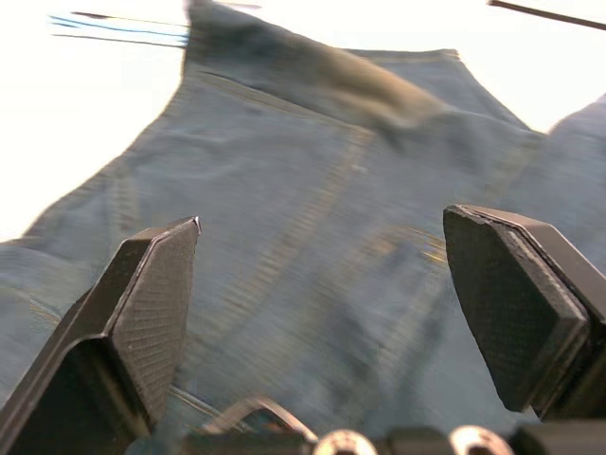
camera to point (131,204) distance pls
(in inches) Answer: 8.8 inches
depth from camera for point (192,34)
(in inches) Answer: 11.1 inches
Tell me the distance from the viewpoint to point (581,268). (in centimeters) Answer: 6.4 centimeters
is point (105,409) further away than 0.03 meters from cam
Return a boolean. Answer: true
